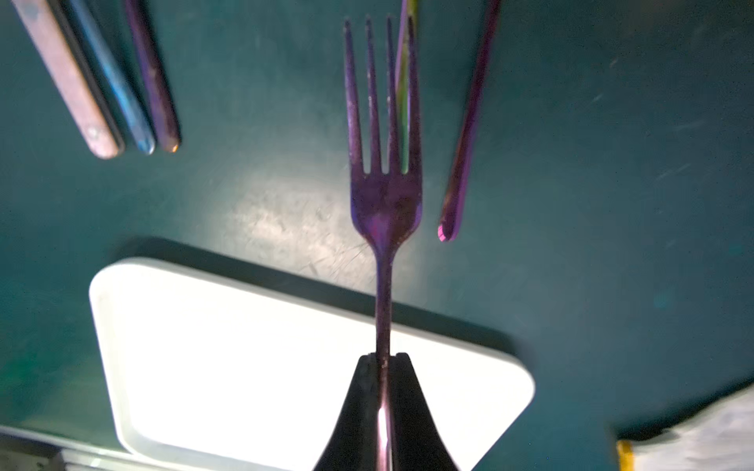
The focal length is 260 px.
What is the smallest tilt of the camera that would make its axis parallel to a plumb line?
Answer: 27°
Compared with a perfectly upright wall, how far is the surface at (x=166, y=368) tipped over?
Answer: 89°
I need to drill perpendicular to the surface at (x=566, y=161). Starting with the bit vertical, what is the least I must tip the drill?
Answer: 0°
